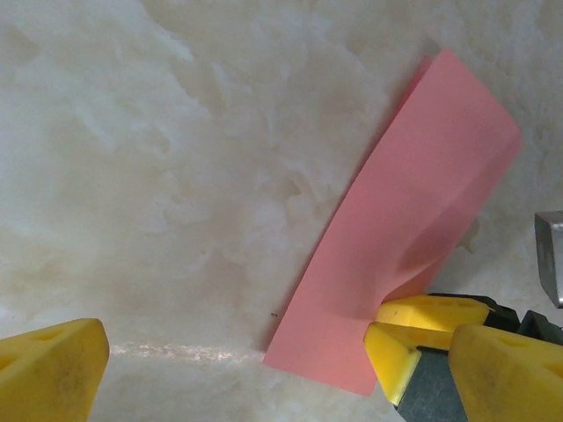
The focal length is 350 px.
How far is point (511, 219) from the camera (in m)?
0.276
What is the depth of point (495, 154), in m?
0.250
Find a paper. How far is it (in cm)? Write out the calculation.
Pixel: (450, 142)
Endpoints: (311, 378), (483, 86)
Apparent size = √((483 - 311)² + (378 - 86)²) = 339 px
Real size ≈ 22.0 cm
Depth = focal length · real size / apparent size = 350 · 22.0 / 339 = 22.7 cm
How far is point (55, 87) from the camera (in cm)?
12.4
